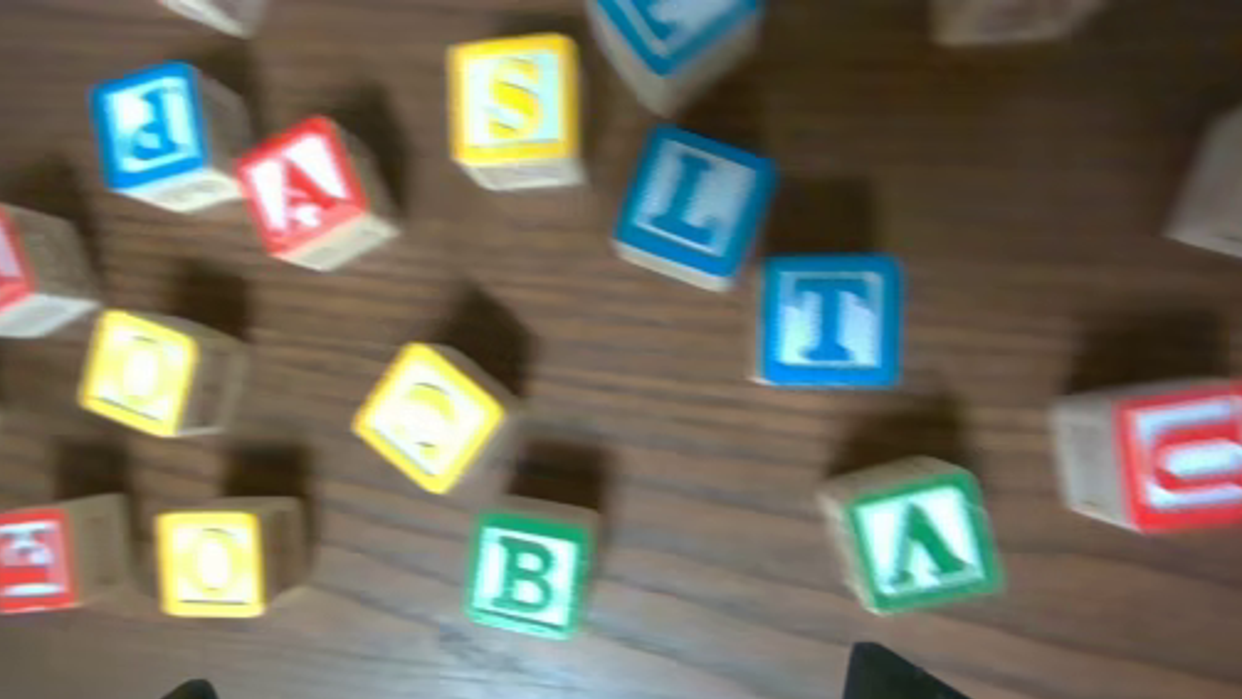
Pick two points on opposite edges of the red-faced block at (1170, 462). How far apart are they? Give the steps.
Real size ≈ 3.3 cm
Opposite edges: (1161, 383), (1179, 530)
Size in the image = √((1179 − 1161)² + (530 − 383)²) = 148 px
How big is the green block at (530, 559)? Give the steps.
Real size ≈ 3.2 cm
Opposite edges: (520, 631), (537, 511)
Size in the image = √((537 − 520)² + (631 − 511)²) = 121 px
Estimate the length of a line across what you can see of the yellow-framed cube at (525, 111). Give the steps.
Real size ≈ 3.3 cm
Opposite edges: (449, 115), (577, 109)
Size in the image = √((577 − 449)² + (115 − 109)²) = 128 px
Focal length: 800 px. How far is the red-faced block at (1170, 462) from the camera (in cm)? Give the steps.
Depth = focal length × real size ÷ size in the image = 800 × 3.3 ÷ 148 = 17.8 cm
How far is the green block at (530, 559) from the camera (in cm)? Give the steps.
Depth = focal length × real size ÷ size in the image = 800 × 3.2 ÷ 121 = 21.2 cm
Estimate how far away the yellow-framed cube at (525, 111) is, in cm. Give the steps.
Depth = focal length × real size ÷ size in the image = 800 × 3.3 ÷ 128 = 20.6 cm
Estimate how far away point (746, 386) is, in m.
0.222
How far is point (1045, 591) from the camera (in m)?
0.211
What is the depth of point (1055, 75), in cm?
20.1
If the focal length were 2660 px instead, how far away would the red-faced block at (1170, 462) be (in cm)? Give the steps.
Depth = focal length × real size ÷ size in the image = 2660 × 3.3 ÷ 148 = 59.3 cm
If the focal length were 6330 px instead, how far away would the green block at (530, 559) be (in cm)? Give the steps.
Depth = focal length × real size ÷ size in the image = 6330 × 3.2 ÷ 121 = 167.4 cm
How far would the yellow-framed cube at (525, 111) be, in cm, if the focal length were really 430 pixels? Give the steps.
Depth = focal length × real size ÷ size in the image = 430 × 3.3 ÷ 128 = 11.1 cm
